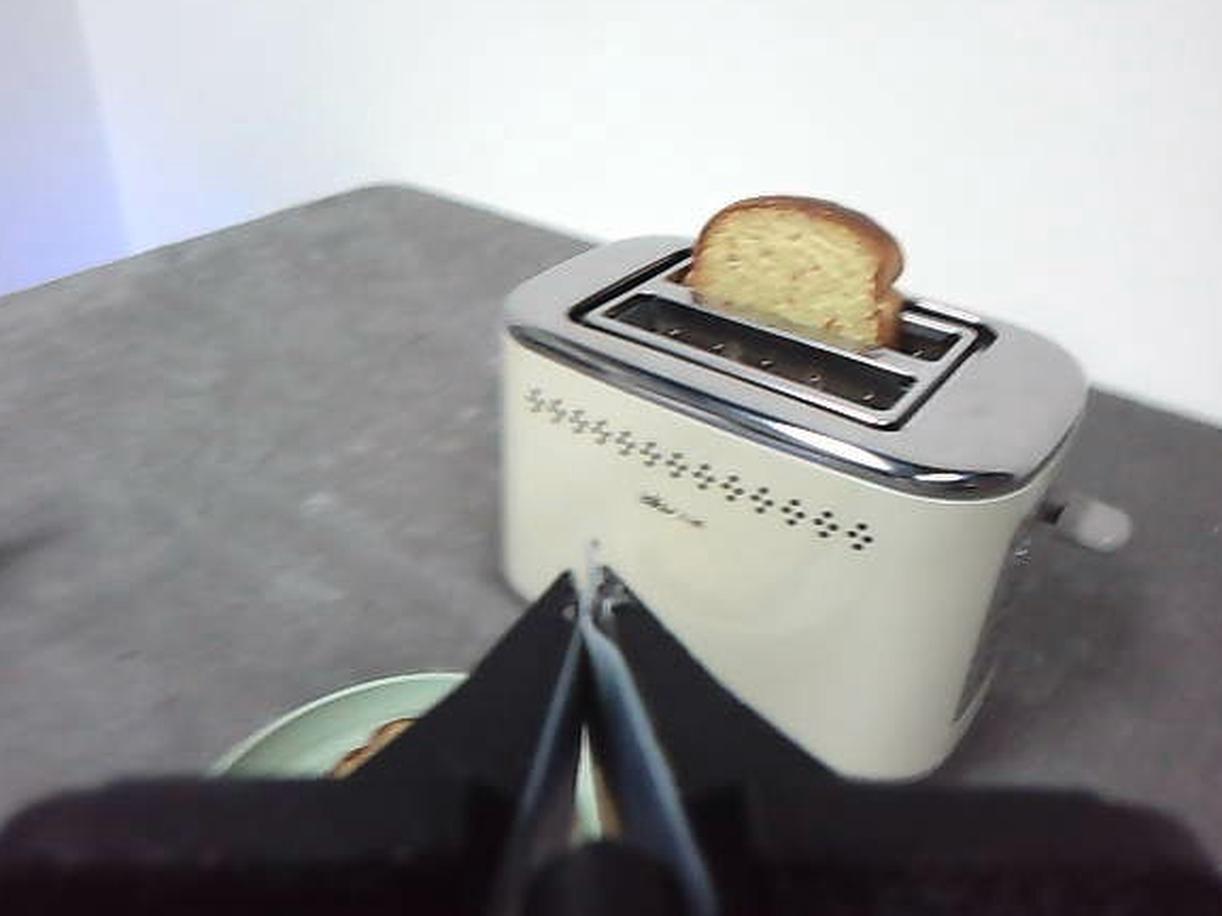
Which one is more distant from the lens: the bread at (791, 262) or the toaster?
The bread.
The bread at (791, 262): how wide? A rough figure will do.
Approx. 6 cm.
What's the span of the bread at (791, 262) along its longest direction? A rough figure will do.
Approx. 9 cm.
